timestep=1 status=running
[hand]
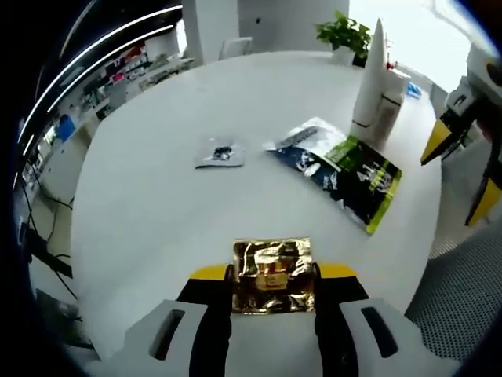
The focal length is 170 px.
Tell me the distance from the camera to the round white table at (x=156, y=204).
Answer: 15.9 cm.
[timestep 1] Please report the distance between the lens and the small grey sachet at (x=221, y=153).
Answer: 20.0 cm.
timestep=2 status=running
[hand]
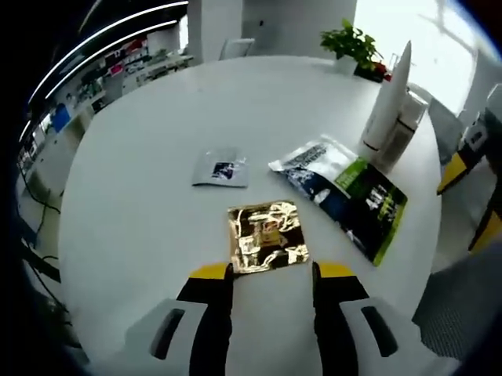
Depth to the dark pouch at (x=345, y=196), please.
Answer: 16.4 cm.
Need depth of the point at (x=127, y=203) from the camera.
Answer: 14.7 cm.
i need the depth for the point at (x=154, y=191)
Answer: 16.0 cm.
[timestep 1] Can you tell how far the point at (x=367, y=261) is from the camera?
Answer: 11.7 cm.
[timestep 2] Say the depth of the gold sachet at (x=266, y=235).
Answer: 13.8 cm.
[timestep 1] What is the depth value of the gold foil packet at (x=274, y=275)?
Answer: 11.0 cm.
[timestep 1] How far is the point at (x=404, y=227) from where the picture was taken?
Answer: 13.1 cm.
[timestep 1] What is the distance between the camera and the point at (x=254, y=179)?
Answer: 17.4 cm.
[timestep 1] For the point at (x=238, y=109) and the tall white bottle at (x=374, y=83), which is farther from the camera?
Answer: The point at (x=238, y=109).
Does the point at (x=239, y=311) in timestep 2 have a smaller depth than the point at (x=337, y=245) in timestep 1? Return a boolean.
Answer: True
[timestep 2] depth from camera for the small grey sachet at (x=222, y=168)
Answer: 18.3 cm.
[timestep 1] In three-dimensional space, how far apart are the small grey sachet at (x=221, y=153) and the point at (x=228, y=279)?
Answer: 15.8 cm.
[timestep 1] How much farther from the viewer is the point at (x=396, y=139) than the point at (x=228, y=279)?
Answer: 13.8 cm.
